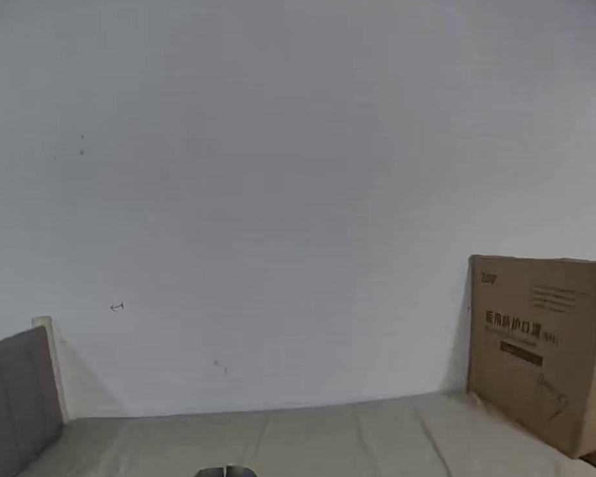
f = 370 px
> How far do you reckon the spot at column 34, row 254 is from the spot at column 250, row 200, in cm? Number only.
75.6
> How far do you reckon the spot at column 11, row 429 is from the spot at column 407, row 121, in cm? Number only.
156.1
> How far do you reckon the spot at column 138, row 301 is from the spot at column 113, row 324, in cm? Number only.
11.9
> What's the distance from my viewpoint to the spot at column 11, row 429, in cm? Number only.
65.7
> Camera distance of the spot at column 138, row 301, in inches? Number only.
42.8
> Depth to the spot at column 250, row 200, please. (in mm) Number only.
1166
